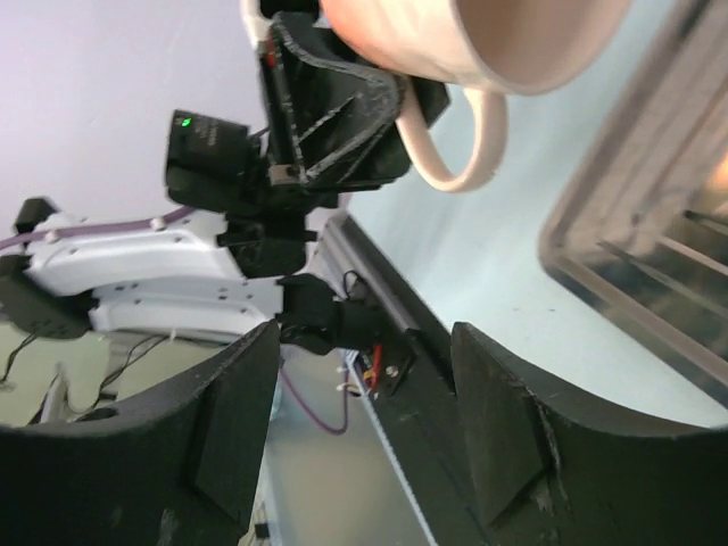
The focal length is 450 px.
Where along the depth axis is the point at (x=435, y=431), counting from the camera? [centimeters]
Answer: That's 46.4 centimeters.
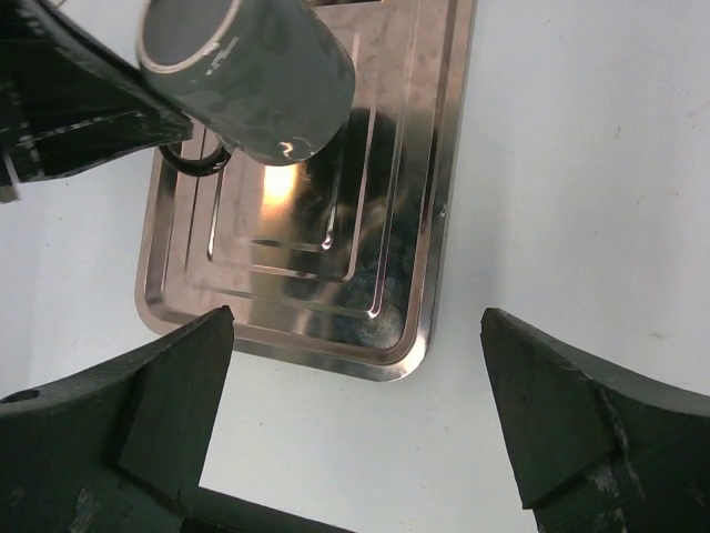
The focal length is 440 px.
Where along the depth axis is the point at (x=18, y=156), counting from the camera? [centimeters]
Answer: That's 18.2 centimeters.
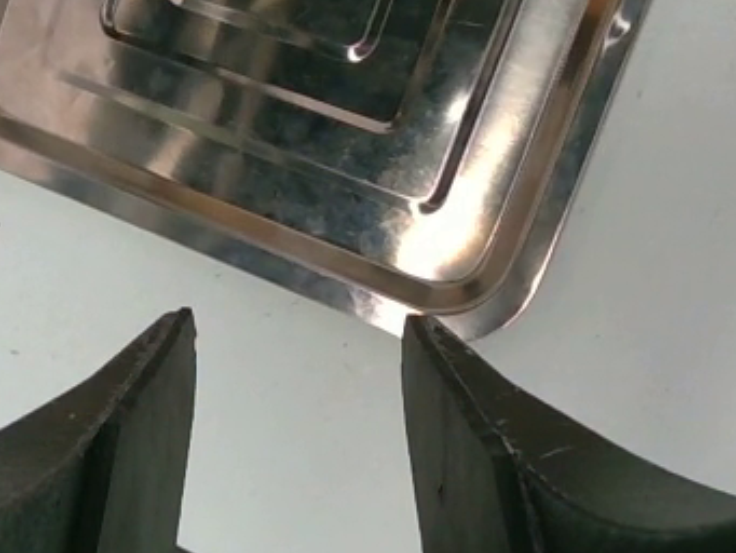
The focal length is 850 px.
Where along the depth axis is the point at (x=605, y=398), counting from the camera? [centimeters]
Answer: That's 29.4 centimeters.
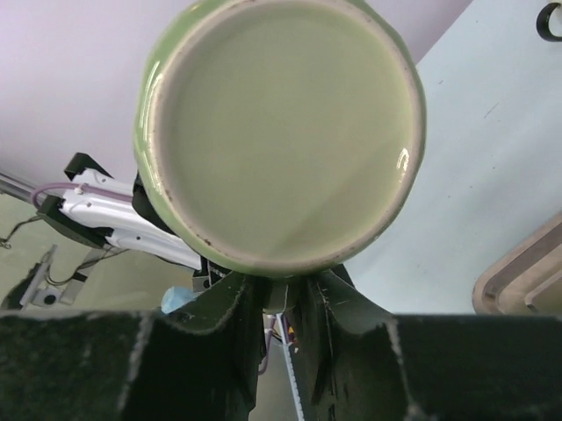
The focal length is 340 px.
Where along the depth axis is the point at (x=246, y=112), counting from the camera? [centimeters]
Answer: That's 9.2 centimeters.
